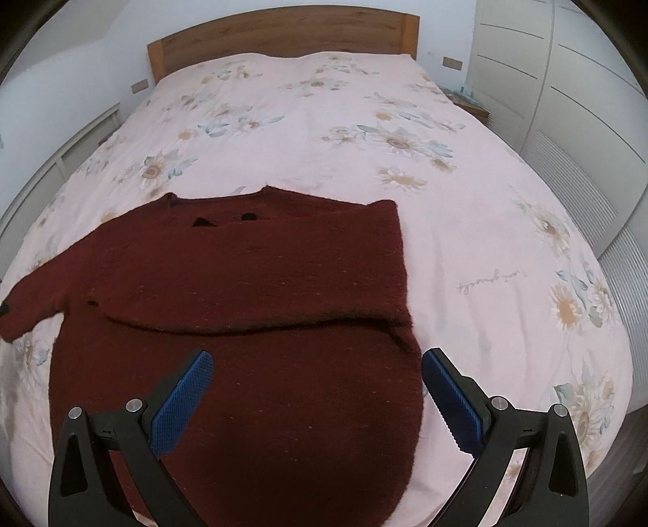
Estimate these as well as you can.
1. Estimate the true distance between the point at (x=494, y=251) and the point at (x=253, y=209). (Unit: cm) Roughly is fine.
36
2. Now find how far the point at (x=499, y=222) is from the point at (x=337, y=360). (Unit: cm) Roughly is fine.
35
3. I want to know how far the point at (x=152, y=265) is from the camera. (Unit: cm) Roughly is fine.
29
4. Which is farther away in this picture, the point at (x=444, y=268) or the point at (x=499, y=222)?
point at (x=499, y=222)
5. Which one is closer to the lens, the point at (x=494, y=251) or the point at (x=316, y=315), in this image?
point at (x=316, y=315)
6. Seen from the camera, which is farther off, the point at (x=337, y=360) or the point at (x=253, y=209)?
point at (x=253, y=209)
7. Checking: how far is the point at (x=316, y=315) from the point at (x=152, y=265) (cm)? Roughly is fine.
23
